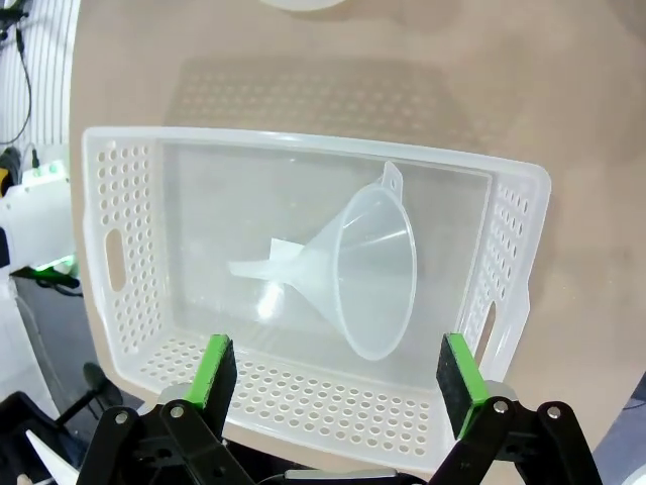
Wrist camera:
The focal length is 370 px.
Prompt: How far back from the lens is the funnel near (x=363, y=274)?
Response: roughly 0.268 m

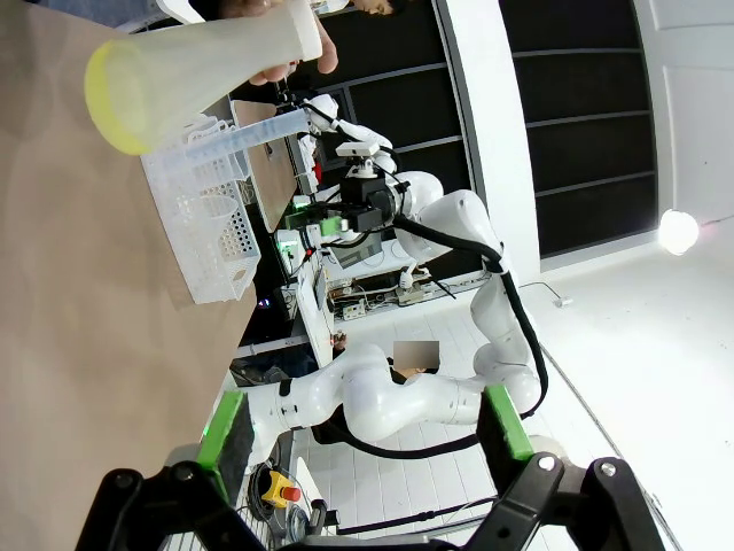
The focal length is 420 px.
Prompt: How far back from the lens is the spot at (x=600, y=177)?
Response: roughly 4.484 m

